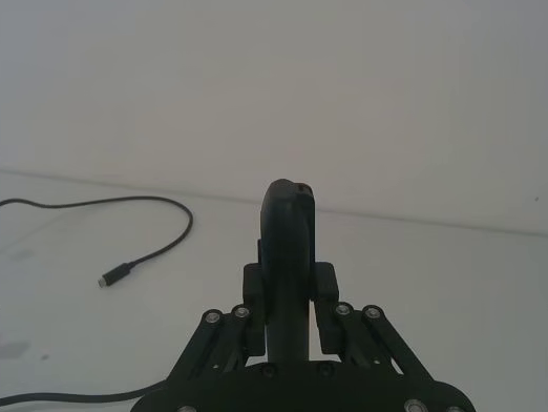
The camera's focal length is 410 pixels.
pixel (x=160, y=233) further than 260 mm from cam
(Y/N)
Y

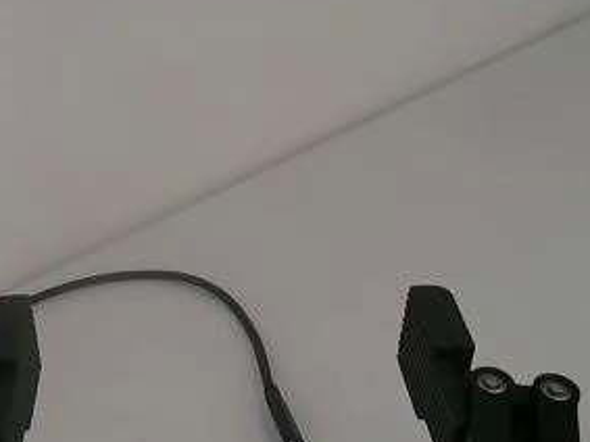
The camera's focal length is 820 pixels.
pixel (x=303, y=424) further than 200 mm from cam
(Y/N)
Y

